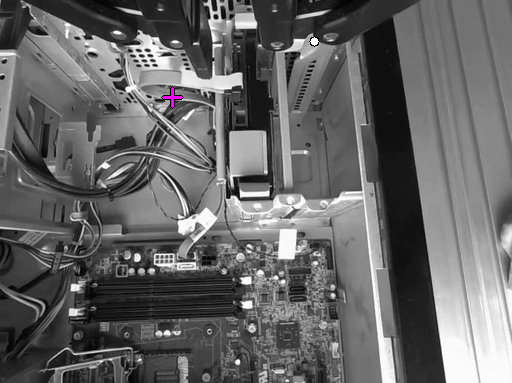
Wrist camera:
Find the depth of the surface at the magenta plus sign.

228mm

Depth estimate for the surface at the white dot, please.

217mm

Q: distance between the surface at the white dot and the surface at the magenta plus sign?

108mm

